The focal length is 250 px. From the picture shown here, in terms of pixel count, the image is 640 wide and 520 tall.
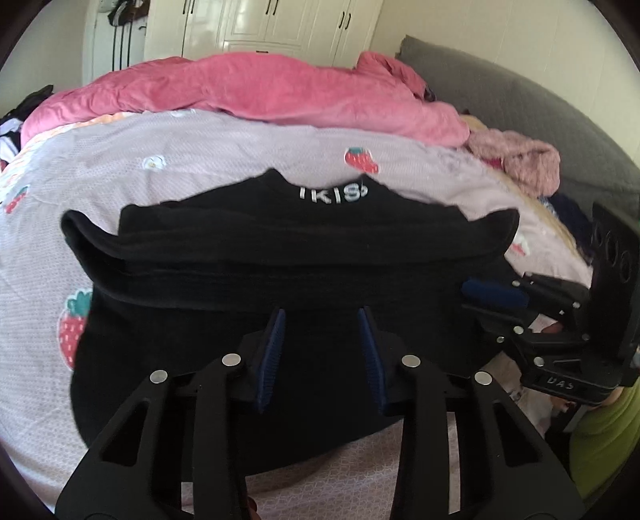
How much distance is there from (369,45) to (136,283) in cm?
319.8

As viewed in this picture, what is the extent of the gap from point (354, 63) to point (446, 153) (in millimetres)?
2529

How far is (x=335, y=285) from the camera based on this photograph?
0.527ft

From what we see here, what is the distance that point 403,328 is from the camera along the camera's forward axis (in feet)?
0.55

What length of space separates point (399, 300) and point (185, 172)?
275 mm

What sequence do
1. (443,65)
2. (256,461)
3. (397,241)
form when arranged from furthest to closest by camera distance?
(443,65)
(397,241)
(256,461)

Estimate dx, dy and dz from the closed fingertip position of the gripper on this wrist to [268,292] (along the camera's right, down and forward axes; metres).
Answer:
(-0.031, -0.012, 0.017)

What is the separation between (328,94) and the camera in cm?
41.0

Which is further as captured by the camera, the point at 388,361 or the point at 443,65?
the point at 443,65

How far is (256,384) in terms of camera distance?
0.214 feet

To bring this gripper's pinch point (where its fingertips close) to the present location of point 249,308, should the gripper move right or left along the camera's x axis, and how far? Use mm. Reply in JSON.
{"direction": "left", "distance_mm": 43}

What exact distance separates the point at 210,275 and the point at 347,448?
13.2cm

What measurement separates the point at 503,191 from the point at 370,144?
419 millimetres

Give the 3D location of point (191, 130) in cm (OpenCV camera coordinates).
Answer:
(-21.4, -20.8, 33.3)

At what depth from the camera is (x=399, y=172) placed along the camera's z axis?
391 millimetres

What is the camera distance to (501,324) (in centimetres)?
12.4

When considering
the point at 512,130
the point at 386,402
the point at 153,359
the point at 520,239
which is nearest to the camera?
the point at 386,402

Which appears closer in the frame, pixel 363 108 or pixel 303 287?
pixel 303 287

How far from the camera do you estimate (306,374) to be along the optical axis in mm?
132

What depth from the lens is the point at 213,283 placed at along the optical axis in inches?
5.58

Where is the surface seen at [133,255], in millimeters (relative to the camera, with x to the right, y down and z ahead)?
(-122, 0, 128)

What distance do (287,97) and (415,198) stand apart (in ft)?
1.01

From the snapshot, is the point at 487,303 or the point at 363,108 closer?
the point at 487,303

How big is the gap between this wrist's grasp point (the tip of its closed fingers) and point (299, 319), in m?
0.02

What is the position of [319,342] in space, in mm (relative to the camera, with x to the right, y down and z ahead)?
(0, 53, 144)

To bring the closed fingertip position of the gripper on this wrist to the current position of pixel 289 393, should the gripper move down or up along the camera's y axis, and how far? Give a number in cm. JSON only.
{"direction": "down", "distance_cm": 4.3}

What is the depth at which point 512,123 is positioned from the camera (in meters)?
0.95
